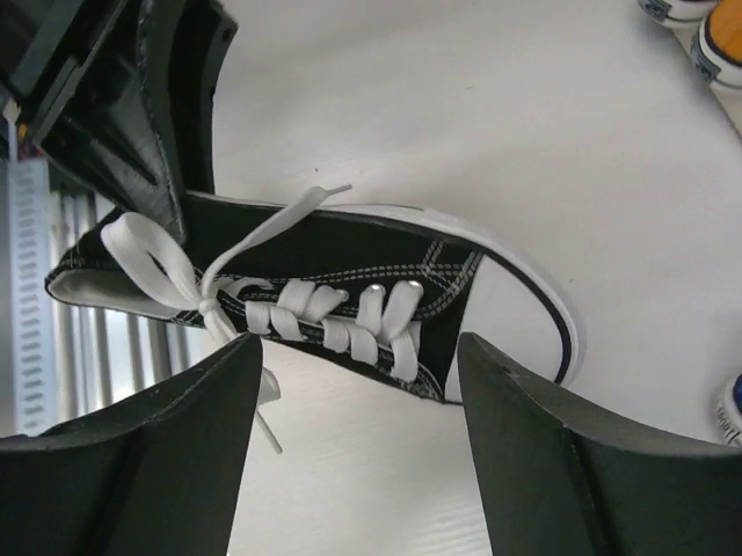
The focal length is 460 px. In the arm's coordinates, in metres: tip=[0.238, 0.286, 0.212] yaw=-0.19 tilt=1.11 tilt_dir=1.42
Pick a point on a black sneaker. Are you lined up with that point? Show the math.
Black sneaker: at (372, 289)
Spot straight below the gripper: (368, 353)
Error right in the picture: about 0.002 m
Error up in the picture: about 0.026 m
Picture right, in the arm's axes = (cos(yaw), sin(yaw)) = (cos(-0.19), sin(-0.19)) = (0.982, -0.189)
Picture up, in the arm's axes = (-sin(yaw), cos(yaw)) = (0.189, 0.982)
Move = error right * picture right + error up * picture up = 0.002 * (0.982, -0.189) + 0.026 * (0.189, 0.982) = (0.007, 0.025) m
Target = tip + move = (0.238, 0.286) + (0.007, 0.025) = (0.245, 0.311) m
Distance to move = sqrt(0.007^2 + 0.025^2) = 0.026 m
Lined up (within 0.02 m)? 0.026 >= 0.02, so no
